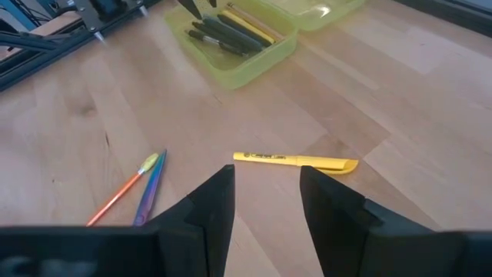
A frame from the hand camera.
is the gripper right of the yellow-green supply box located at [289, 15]
(Y/N)
N
how far do I still have to push forward to be even with the yellow-green supply box
34.5 centimetres
From what the wrist cam shows, up or down to be dead-on the yellow-green supply box?
up
